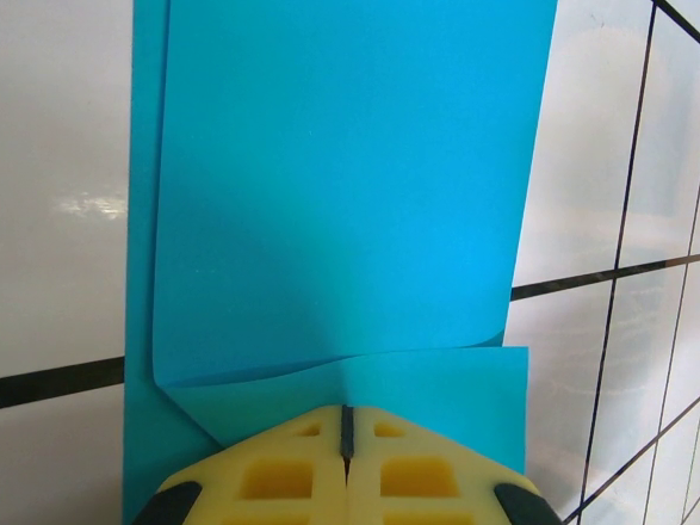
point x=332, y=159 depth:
8.4 centimeters.
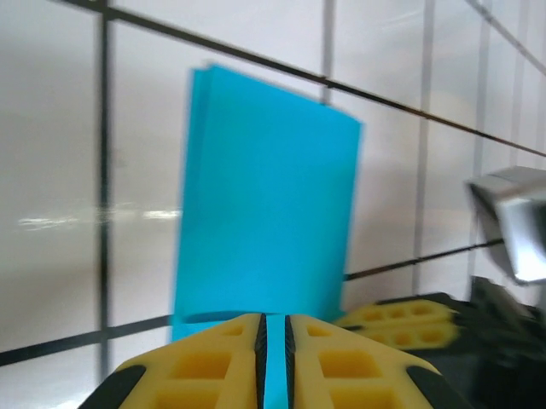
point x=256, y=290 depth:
14.4 centimeters.
